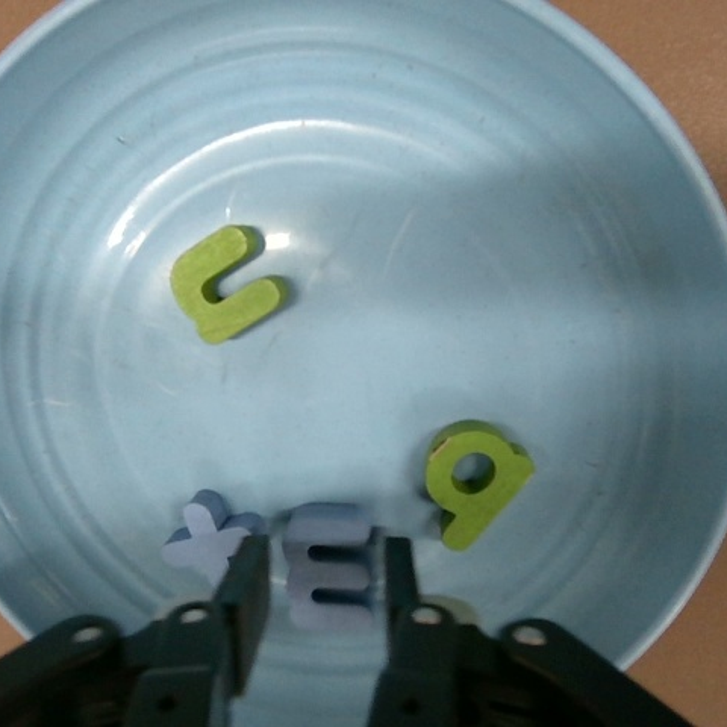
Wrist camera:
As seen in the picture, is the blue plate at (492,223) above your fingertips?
Yes.
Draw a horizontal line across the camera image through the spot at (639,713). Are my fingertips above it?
Yes.
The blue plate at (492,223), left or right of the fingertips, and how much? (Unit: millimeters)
42 millimeters to the right.
